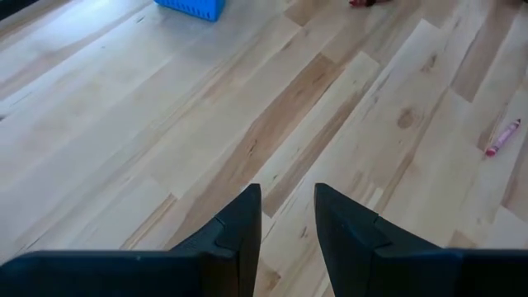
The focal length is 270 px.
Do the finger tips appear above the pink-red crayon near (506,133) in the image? No.
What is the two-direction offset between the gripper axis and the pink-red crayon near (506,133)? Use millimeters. It's 338 millimeters to the right and 52 millimeters down in the gripper's frame.
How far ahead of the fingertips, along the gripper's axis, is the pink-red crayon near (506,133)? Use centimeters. 27.3 centimeters ahead.
